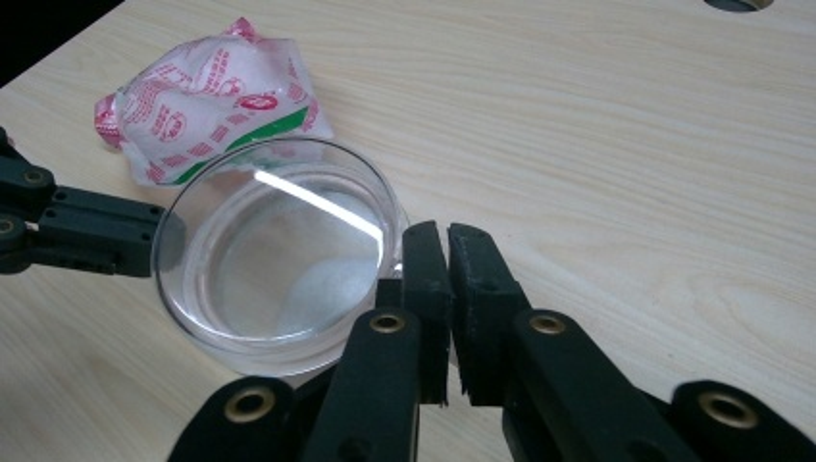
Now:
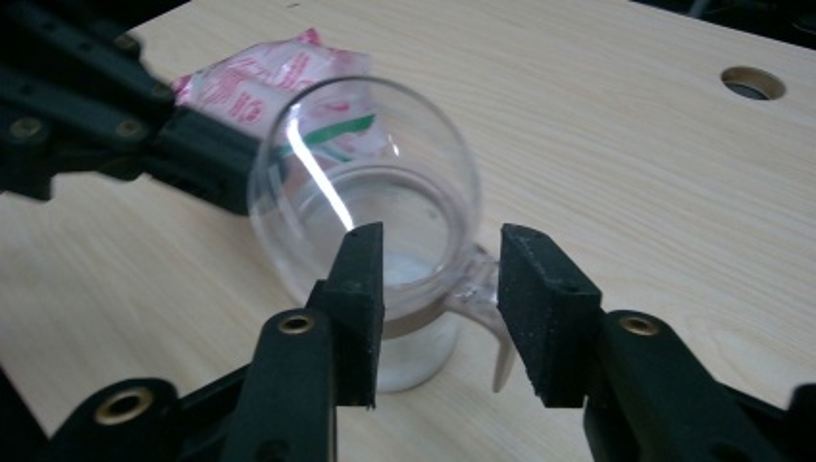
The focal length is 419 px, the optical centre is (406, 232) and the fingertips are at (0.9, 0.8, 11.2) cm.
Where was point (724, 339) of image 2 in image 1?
[734, 297]
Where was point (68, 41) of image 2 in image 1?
out of view
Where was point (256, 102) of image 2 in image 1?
[177, 115]
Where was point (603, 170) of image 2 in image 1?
[577, 123]
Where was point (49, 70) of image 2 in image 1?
out of view
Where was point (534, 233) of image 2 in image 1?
[475, 232]
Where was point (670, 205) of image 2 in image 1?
[657, 150]
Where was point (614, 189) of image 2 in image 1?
[592, 143]
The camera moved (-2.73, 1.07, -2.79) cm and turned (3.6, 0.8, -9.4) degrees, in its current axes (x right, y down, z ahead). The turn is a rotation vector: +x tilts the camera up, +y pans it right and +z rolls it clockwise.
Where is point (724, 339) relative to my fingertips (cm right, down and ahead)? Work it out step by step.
Same point in image 1: (734, 297)
Lens distortion: small
With the camera's turn undone = (734, 297) rotated by (-3.6, -0.8, 9.4) degrees = (713, 376)
Disparity in y = 376 - 339 = 37 px
Pixels from centre = 376 - 232 = 144 px
Depth = (focal length × move down - pixels from centre × move ahead) / disparity = (419 × 1.07 - 144 × (-2.79)) / 37 = (448.33 - (-401.76)) / 37 = 850.09 / 37 = 23.0 cm
Right of the camera ≈ 17.7 cm
Down from the camera ≈ 6.0 cm
Offset = (right, down, depth) - fingertips = (17.7, 6.0, 23.0) - (0.9, 0.8, 11.2) = (16.8, 5.2, 11.8) cm
Between the fingers? no
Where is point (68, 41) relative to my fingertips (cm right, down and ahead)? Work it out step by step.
Same point in image 1: out of view, so can't triangulate
Depth ≈ 13.0 cm
Right of the camera = (x - centre x) × depth / focal length = (68 - 406) × 13.0 / 419 = -10.5 cm
Down from the camera = (y - centre y) × depth / focal length = (41 - 232) × 13.0 / 419 = -5.9 cm
Offset = (right, down, depth) - fingertips = (-10.5, -5.9, 13.0) - (0.9, 0.8, 11.2) = (-11.4, -6.7, 1.8) cm
Between the fingers? no
